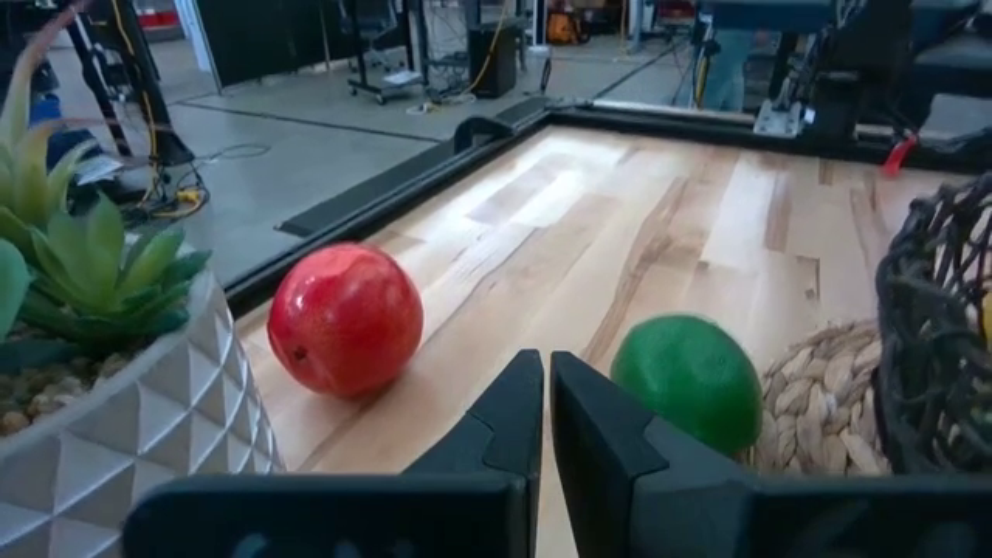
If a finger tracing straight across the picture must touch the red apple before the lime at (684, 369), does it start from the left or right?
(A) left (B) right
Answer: A
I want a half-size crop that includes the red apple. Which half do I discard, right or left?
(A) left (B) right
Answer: B
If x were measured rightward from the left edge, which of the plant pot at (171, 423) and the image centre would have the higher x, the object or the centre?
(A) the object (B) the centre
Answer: B
